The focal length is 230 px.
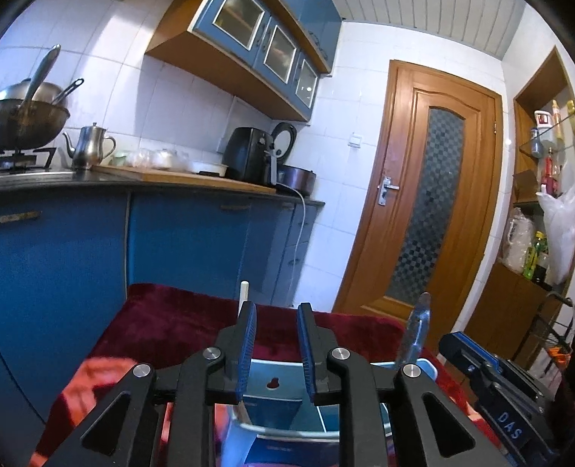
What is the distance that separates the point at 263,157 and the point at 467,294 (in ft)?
4.85

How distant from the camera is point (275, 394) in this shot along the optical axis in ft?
0.50

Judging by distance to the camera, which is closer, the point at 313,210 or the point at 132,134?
the point at 132,134

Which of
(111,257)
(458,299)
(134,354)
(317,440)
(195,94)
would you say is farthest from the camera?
(458,299)

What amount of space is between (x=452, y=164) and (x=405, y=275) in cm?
76.9

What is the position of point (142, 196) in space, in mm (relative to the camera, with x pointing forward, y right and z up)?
(429, -310, 84)

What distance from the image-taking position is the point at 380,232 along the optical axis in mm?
1355

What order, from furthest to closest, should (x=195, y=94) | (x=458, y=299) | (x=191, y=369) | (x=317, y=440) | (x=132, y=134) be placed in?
(x=458, y=299) > (x=195, y=94) > (x=132, y=134) > (x=317, y=440) > (x=191, y=369)

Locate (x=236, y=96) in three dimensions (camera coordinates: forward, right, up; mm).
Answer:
(1181, -290, 815)

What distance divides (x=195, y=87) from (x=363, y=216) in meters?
1.21

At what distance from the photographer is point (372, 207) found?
4.503 feet

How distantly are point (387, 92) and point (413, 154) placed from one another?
46.6 cm

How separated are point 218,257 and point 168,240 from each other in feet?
0.74

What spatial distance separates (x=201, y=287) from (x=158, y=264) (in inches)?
8.27

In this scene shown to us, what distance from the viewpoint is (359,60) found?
1.29 m

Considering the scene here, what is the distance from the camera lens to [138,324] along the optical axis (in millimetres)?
273

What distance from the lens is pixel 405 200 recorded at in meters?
1.28

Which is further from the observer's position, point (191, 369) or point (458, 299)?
point (458, 299)

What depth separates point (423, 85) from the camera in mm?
1129

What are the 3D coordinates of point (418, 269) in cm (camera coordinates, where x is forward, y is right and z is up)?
(128.6, 82.1, -21.2)

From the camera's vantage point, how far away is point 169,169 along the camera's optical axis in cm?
76.6

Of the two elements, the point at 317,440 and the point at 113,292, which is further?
the point at 113,292

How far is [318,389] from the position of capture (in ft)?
0.21
